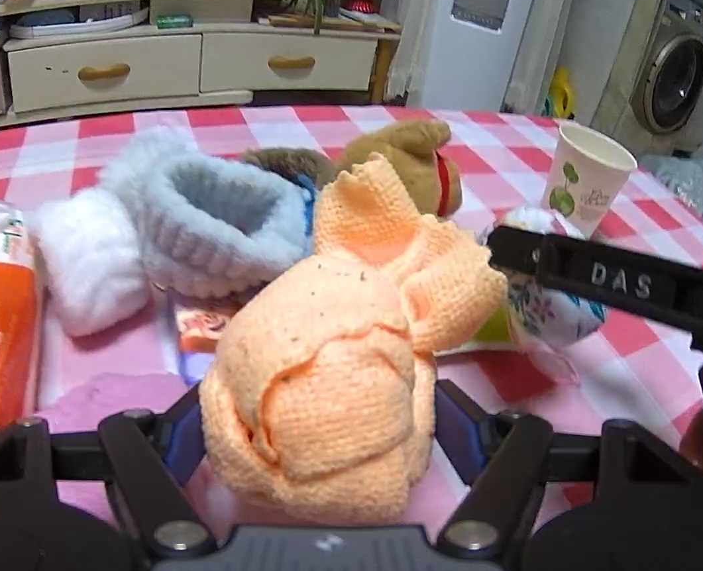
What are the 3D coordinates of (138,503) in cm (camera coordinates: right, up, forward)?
(-3.2, -3.3, 6.4)

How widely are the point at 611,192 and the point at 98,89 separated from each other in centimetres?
116.6

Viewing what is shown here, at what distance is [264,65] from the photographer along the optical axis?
3.964 ft

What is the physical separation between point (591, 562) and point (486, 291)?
8.4 cm

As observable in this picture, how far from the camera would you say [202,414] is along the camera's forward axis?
0.375ft

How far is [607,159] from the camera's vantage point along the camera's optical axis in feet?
1.172

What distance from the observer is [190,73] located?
1.134 m

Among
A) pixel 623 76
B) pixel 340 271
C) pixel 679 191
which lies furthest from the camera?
pixel 623 76

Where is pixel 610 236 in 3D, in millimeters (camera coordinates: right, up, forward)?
(232, 42, 398)

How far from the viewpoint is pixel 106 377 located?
0.157 meters

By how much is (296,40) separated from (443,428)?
1.284 meters

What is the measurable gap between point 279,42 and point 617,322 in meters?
1.154

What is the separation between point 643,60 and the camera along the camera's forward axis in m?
1.367

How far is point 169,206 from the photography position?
0.185 m

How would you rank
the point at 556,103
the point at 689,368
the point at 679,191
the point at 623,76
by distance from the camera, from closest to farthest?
1. the point at 689,368
2. the point at 679,191
3. the point at 623,76
4. the point at 556,103

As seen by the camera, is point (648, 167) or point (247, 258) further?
point (648, 167)

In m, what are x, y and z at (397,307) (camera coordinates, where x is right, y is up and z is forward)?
(0.011, -0.005, 0.118)

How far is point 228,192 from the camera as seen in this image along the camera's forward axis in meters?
0.210

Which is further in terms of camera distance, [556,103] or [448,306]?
[556,103]

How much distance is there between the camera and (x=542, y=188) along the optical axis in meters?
0.435

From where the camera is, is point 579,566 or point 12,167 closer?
point 579,566

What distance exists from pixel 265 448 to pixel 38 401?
14.1 centimetres
